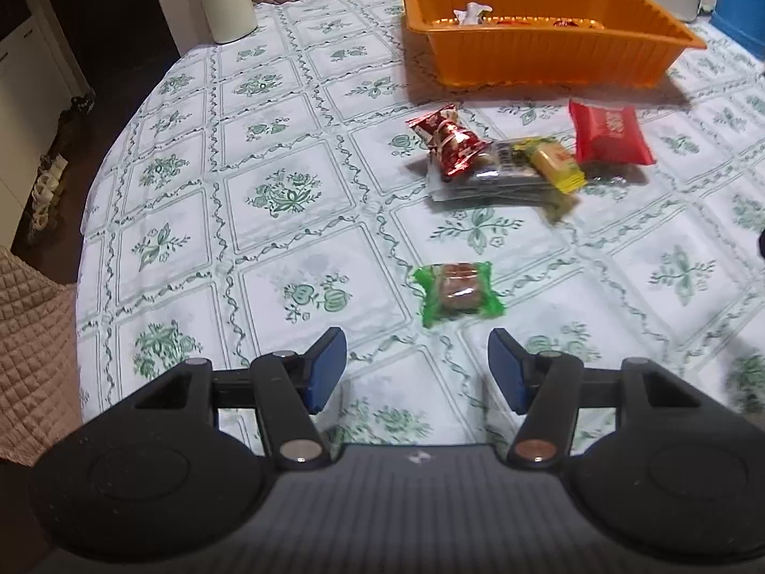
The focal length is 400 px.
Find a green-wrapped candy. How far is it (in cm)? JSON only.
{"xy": [458, 292], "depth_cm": 19.8}
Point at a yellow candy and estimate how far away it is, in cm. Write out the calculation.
Pixel: (557, 164)
Edge pixels: (532, 139), (579, 189)
Size in the image = √((579 - 532)² + (189 - 139)²) = 69 px
Physical size ≈ 4.2 cm
Distance from the camera = focal length × physical size / size in the image = 400 × 4.2 / 69 = 24.3 cm
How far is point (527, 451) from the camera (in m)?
0.060
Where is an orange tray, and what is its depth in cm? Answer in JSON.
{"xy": [542, 52], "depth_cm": 29.6}
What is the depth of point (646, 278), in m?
0.208
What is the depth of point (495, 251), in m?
0.228
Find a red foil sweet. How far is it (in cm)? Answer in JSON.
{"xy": [448, 141], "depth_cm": 23.4}
